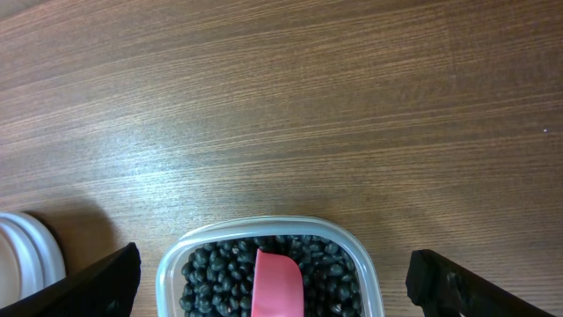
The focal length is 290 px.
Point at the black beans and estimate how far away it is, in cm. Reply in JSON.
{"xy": [221, 268], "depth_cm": 21.3}
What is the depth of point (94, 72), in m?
0.328
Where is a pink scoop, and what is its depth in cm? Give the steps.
Pixel: (277, 282)
Endpoints: (253, 283), (303, 283)
Span in the image = 303 − 253 = 50 px
Physical span ≈ 3.4 cm
Distance = focal length × physical span / span in the image = 290 × 3.4 / 50 = 19.7 cm
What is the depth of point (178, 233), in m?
0.294
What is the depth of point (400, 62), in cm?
24.4
